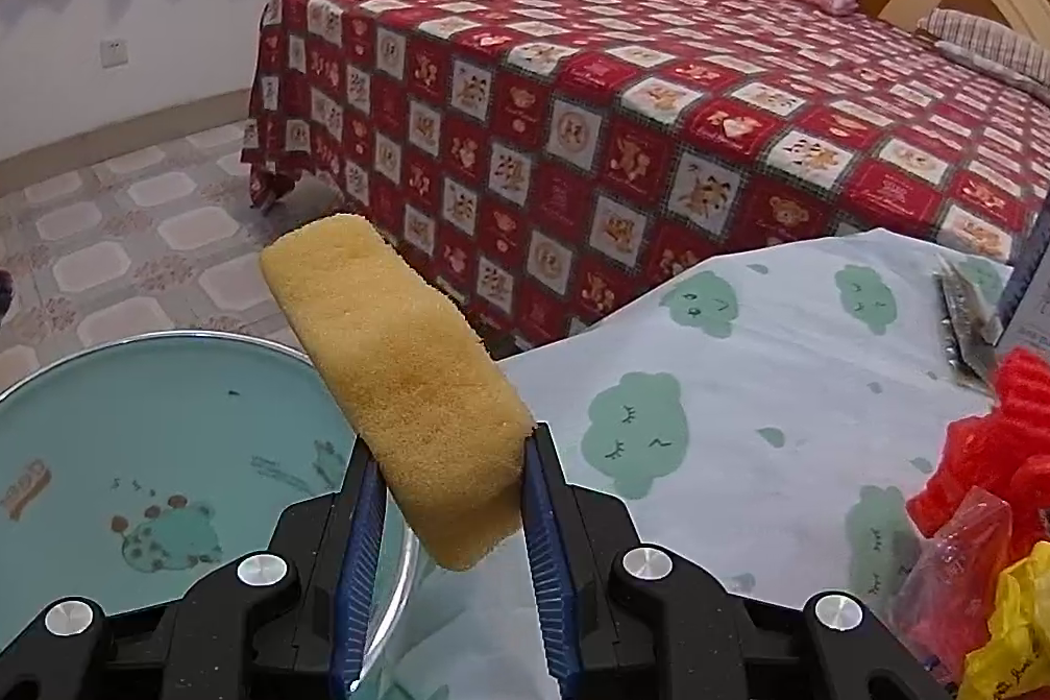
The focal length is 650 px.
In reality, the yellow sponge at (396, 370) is 3.0 centimeters wide.
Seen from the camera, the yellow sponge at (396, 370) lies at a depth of 12.0 centimeters.
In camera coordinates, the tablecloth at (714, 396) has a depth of 26.9 centimeters.
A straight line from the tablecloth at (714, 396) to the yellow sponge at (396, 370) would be 20.1 centimeters long.
